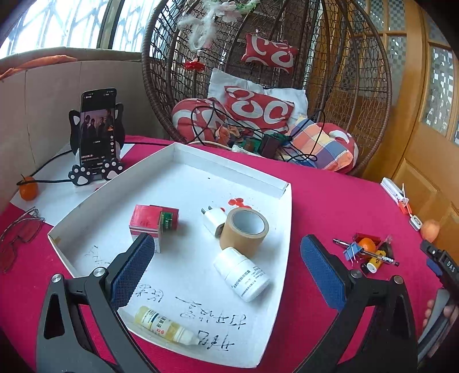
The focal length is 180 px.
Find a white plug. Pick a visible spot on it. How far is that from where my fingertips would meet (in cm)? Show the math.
Where the fingertips would meet: pixel (227, 233), depth: about 13.1 cm
White plug: pixel (214, 219), depth: about 22.5 cm
Forward = object depth - fingertip depth = 22.5 - 13.1 = 9.4 cm
Right of the fingertips: about -1.7 cm
Down from the fingertips: about 0.7 cm
Straight-line distance = sqrt(forward^2 + right^2 + down^2) = sqrt(9.4^2 + (-1.7)^2 + 0.7^2) = 9.6 cm
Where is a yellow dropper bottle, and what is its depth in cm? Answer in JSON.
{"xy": [163, 327], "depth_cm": 11.3}
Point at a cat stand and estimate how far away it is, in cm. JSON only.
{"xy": [112, 170], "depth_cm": 25.2}
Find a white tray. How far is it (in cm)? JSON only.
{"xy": [86, 207], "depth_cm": 17.7}
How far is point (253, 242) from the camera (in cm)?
19.0
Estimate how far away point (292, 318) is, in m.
0.152
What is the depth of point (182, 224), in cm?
23.8
